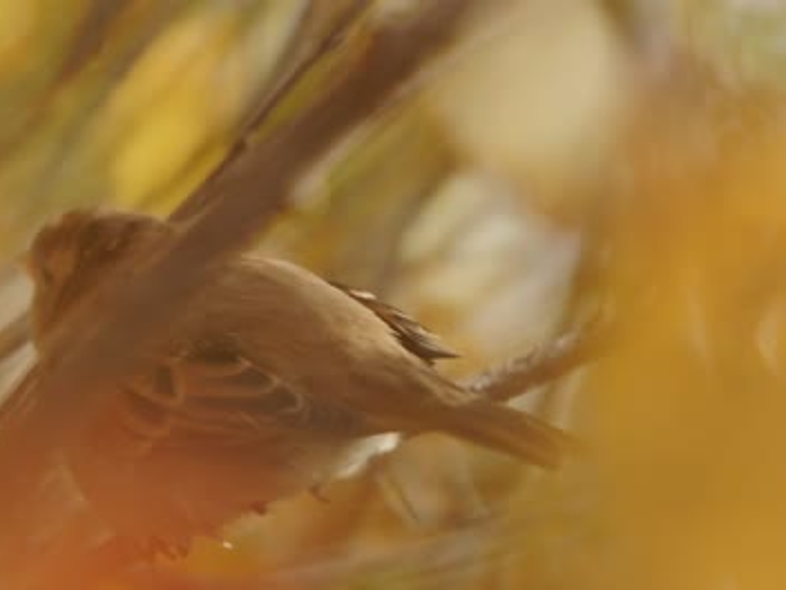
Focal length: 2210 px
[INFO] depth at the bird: 0.550 meters.
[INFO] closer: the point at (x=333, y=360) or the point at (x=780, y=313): The point at (x=780, y=313).
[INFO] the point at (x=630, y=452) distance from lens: 0.472 meters.
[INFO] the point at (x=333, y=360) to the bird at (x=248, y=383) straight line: 0.025 meters.
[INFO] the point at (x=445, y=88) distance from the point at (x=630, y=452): 0.107 meters.
